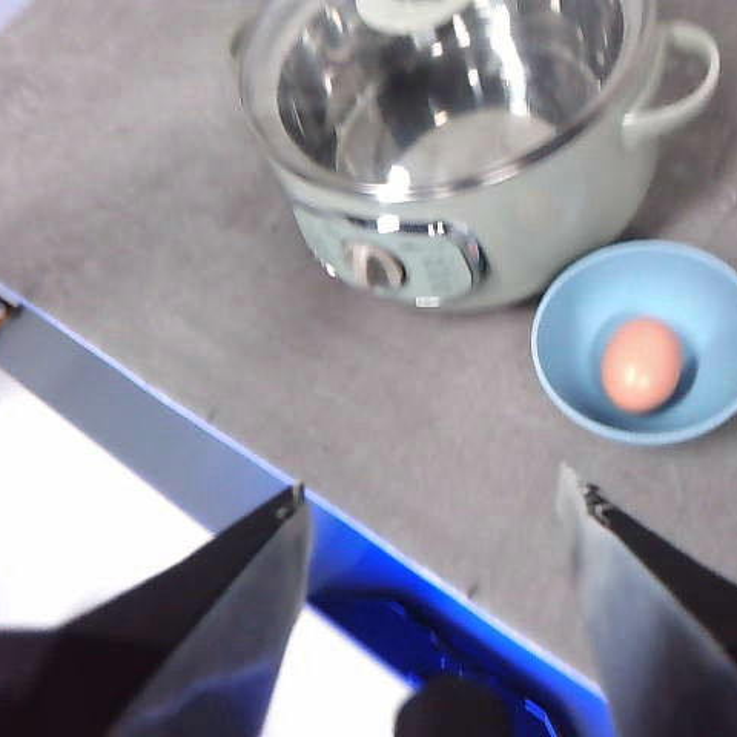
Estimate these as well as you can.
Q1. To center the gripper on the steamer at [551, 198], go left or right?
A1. For the steamer at [551, 198], it's right.

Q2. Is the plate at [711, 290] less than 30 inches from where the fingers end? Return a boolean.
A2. True

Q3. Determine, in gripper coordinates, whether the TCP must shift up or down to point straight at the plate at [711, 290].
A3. In the tool frame, the vertical direction toward the plate at [711, 290] is down.

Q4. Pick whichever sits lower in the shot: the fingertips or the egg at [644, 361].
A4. In the shot, the fingertips appear lower than the egg at [644, 361].

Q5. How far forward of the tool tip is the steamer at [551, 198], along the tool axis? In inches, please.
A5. About 10.0 inches, forward only.

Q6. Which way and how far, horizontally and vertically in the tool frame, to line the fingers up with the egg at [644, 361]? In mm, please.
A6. To center the egg at [644, 361] on the tool axis, the gripper moves 113 millimetres to the right and 63 millimetres down.

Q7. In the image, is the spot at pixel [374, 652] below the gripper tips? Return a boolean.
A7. True.

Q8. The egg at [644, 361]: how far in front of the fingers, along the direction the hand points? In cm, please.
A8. 24.1 centimetres along the approach axis.

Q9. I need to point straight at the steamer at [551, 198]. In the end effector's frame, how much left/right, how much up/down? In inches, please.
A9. The gripper should go 2.3 inches to the right and 0.9 inches up.

